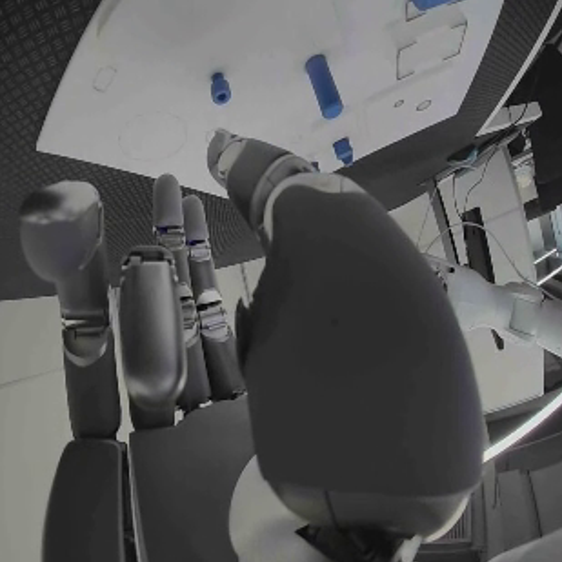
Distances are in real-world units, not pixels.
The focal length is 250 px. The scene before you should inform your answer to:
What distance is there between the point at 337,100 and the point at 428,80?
0.166 meters

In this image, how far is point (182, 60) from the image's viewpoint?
4.95 inches

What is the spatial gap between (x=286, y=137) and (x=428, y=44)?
0.167m

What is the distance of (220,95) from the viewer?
0.142 meters

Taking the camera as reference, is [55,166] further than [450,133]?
No

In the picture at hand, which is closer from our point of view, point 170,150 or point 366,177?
point 170,150

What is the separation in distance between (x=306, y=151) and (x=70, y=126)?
0.270 metres

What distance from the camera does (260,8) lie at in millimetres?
109

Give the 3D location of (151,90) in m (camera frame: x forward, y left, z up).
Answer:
(0.137, 0.091, 0.109)

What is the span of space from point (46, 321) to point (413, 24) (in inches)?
60.59

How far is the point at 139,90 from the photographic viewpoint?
0.131 metres

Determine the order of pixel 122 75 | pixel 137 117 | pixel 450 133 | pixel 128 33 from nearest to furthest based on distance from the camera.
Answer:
pixel 128 33 → pixel 122 75 → pixel 137 117 → pixel 450 133

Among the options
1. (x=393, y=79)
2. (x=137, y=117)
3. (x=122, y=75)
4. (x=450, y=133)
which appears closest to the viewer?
(x=122, y=75)

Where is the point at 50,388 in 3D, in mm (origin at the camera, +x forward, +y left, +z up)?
(889, 1203, -497)

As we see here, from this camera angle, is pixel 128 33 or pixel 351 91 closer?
pixel 128 33

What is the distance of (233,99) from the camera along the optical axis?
0.581 ft

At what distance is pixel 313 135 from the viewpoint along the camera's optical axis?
272mm

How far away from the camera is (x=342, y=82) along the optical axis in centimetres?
19.6

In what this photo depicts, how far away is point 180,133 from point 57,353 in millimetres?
1376

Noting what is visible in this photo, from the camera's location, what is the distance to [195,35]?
0.112 m

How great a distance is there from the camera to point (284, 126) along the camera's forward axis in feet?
0.783

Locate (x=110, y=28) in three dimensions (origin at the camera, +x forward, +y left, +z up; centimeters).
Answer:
(8.3, 9.2, 11.1)

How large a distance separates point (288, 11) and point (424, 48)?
0.406ft
